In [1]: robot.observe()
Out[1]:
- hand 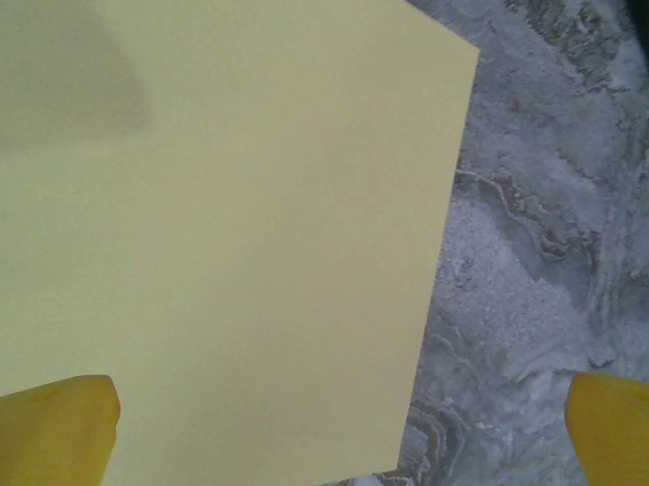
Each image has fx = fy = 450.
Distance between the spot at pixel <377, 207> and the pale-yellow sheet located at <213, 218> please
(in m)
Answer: 0.066
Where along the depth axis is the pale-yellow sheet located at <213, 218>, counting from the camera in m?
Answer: 0.139
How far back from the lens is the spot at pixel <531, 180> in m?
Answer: 0.230
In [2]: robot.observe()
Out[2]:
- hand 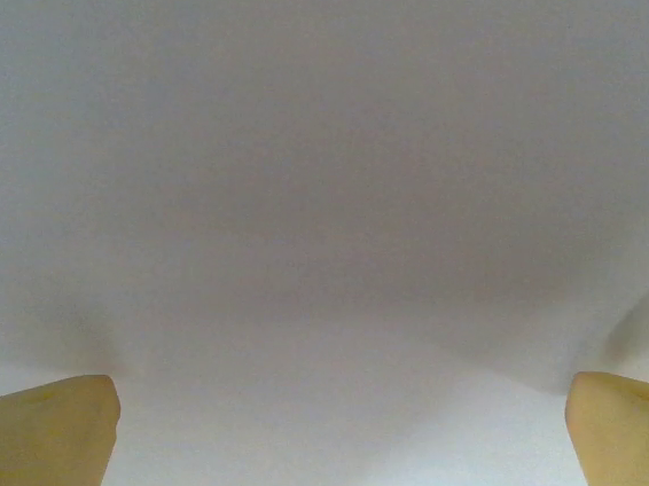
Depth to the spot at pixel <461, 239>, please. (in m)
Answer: 0.083
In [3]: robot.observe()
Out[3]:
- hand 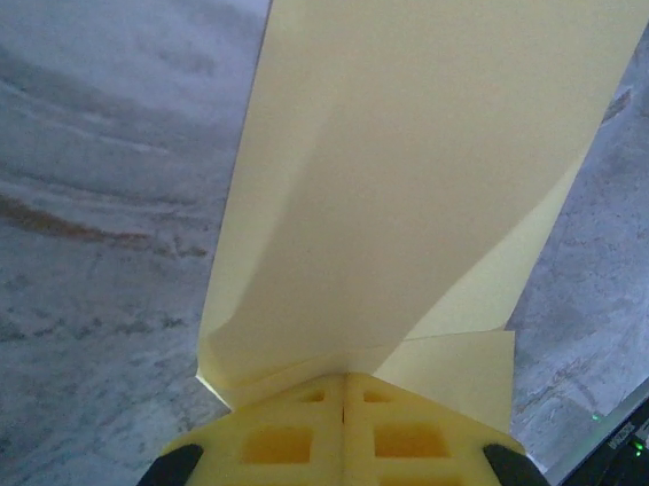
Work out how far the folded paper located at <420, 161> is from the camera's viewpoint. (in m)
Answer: 0.081
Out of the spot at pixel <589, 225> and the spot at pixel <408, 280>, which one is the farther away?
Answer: spot at pixel <589, 225>
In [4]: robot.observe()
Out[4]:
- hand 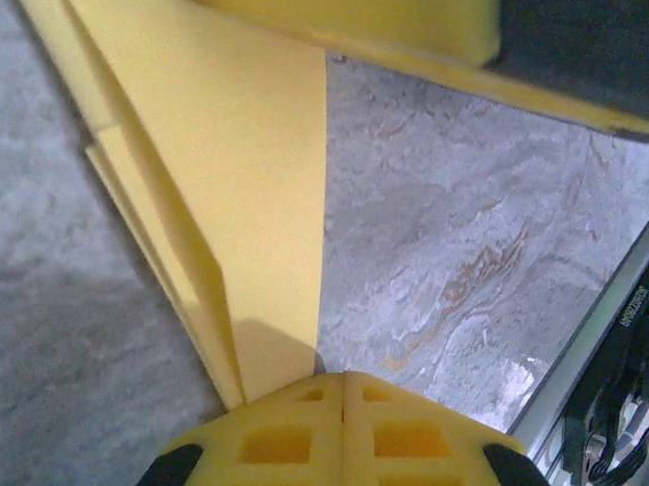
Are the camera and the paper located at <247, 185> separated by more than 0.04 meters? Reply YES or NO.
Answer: YES.
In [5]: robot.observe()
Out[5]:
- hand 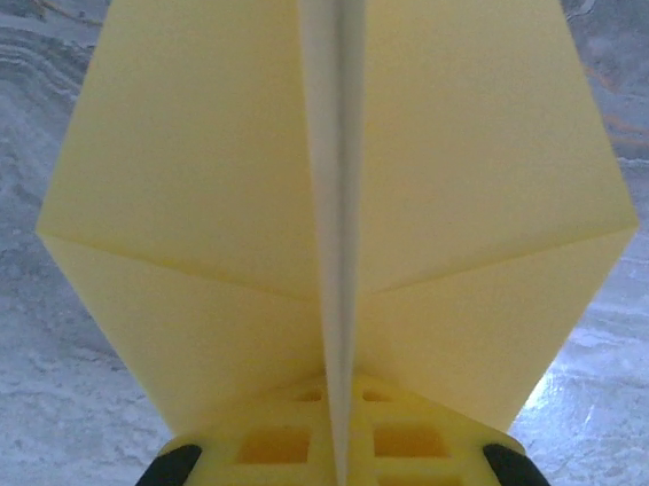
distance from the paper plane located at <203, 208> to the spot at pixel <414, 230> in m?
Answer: 0.033
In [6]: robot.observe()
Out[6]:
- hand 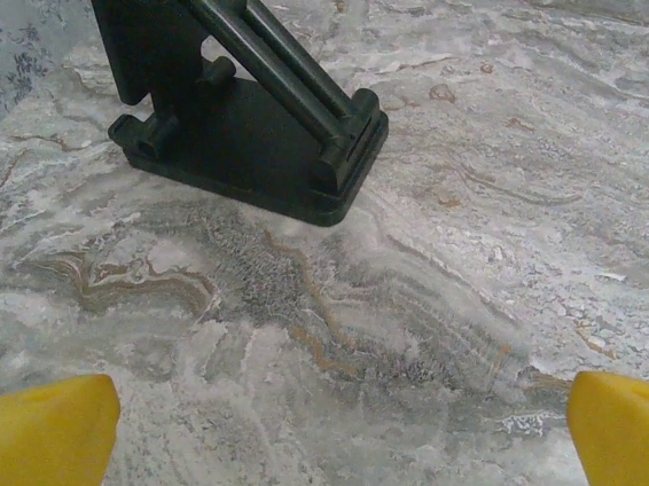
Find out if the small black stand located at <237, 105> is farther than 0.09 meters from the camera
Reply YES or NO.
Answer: YES.
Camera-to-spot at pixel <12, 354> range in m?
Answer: 0.168
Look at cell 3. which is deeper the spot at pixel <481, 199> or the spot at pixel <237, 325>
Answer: spot at pixel <481, 199>
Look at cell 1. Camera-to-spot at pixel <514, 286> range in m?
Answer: 0.233
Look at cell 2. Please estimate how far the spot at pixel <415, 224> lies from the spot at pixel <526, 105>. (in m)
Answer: 0.027
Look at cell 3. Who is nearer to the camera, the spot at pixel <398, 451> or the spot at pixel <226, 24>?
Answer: spot at pixel <226, 24>
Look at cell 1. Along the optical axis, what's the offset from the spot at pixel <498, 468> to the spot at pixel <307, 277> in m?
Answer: -0.087
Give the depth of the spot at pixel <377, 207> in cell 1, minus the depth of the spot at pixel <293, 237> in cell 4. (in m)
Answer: 0.097
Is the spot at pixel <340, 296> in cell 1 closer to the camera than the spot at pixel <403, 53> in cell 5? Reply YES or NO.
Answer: NO.
